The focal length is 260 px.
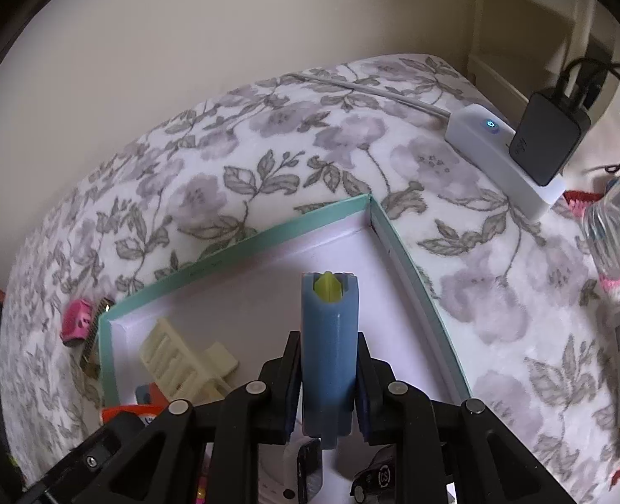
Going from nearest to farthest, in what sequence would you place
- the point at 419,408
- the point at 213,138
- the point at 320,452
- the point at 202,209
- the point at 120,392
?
the point at 419,408, the point at 320,452, the point at 120,392, the point at 202,209, the point at 213,138

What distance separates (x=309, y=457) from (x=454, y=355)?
84 millimetres

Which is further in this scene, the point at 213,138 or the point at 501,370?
the point at 213,138

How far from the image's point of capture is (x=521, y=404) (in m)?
0.096

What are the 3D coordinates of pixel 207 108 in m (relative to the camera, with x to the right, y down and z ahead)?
(-0.146, -0.205, 0.303)

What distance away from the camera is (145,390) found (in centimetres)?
13.0

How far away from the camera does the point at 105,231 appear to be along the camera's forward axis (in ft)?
0.798

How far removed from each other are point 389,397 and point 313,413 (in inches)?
1.17

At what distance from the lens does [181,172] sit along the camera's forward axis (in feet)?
0.804

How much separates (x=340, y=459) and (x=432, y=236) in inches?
5.92

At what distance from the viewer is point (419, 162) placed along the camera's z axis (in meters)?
0.188

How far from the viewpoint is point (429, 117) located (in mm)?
211

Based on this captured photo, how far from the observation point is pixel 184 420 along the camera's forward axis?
5.7cm

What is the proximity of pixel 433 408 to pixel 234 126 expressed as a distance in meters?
0.305

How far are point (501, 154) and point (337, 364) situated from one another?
191 mm

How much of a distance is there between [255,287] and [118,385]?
0.142 meters

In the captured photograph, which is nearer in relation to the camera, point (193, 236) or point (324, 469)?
point (324, 469)

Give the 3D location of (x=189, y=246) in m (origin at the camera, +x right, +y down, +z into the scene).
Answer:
(-0.100, -0.005, 0.197)

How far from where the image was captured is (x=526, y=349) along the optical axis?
110 mm

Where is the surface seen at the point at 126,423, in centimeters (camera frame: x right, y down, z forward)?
(-9.2, 8.1, 8.0)

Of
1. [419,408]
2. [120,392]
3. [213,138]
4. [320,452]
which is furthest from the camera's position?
[213,138]

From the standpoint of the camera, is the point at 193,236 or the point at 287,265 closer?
the point at 287,265

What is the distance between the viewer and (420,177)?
0.181 m
